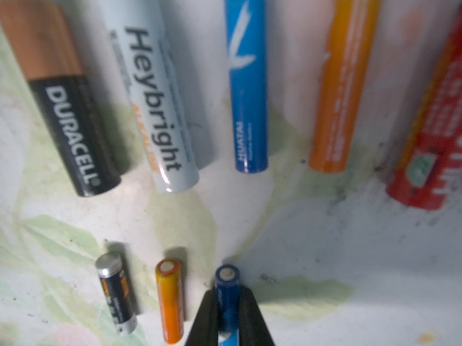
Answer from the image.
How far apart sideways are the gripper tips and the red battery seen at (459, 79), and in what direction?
Right: 5.4 centimetres.
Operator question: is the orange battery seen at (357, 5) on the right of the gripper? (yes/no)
Yes.
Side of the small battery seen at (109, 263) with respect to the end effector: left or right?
Left.
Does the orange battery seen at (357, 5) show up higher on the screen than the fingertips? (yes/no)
Yes.
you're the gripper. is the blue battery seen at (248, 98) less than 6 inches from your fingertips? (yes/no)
Yes.
